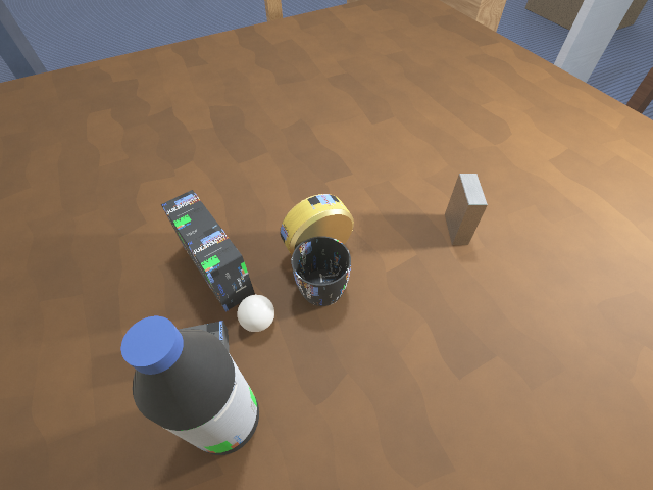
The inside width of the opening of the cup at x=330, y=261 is 6 cm.
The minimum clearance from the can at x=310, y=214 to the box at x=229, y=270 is 5 cm.
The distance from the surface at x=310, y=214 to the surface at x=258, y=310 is 12 cm.
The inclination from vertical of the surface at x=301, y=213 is 64°.
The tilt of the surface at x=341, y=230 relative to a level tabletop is 90°.
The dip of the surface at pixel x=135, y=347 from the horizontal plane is 0°.
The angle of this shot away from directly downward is 37°.
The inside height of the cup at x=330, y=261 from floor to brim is 6 cm.
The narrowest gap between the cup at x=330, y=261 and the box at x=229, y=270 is 5 cm.
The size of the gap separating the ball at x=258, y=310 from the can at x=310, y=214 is 6 cm.
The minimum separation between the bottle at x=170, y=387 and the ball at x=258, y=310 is 5 cm.
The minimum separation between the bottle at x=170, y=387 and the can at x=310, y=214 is 14 cm.
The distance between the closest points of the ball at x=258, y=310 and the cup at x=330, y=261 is 3 cm.
